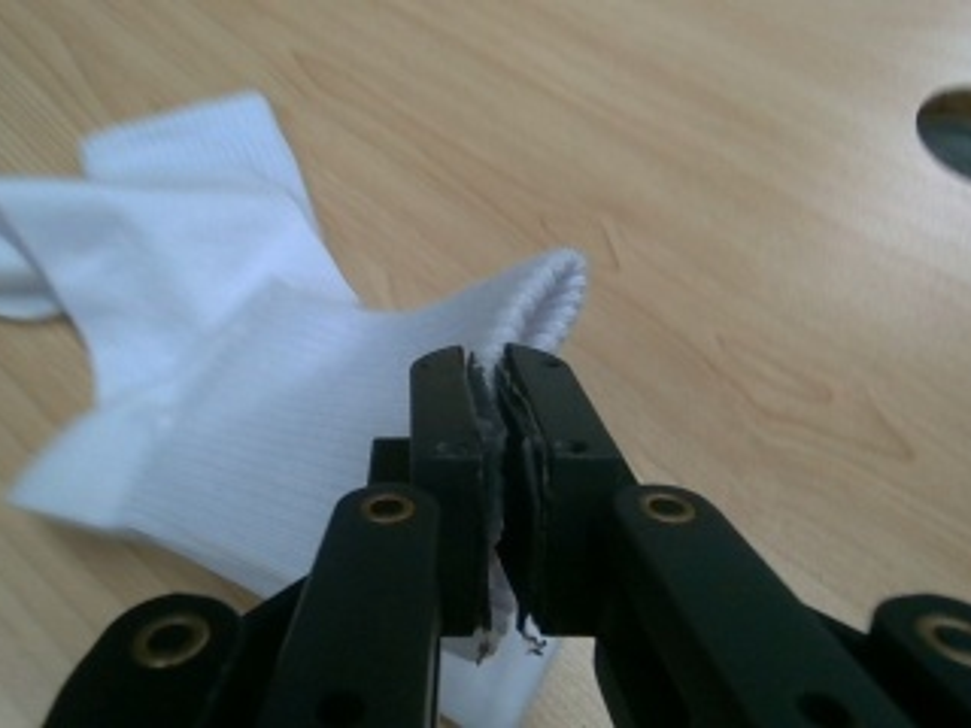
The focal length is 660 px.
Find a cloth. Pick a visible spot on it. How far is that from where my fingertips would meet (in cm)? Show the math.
Where the fingertips would meet: pixel (478, 414), depth: about 11.2 cm
Cloth: pixel (250, 371), depth: about 19.0 cm
Forward = object depth - fingertip depth = 19.0 - 11.2 = 7.8 cm
Right of the fingertips: about -5.9 cm
Down from the fingertips: about -0.7 cm
Distance = sqrt(forward^2 + right^2 + down^2) = sqrt(7.8^2 + (-5.9)^2 + (-0.7)^2) = 9.8 cm
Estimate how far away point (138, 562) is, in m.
0.182
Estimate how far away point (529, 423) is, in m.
0.088
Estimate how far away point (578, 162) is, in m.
0.236
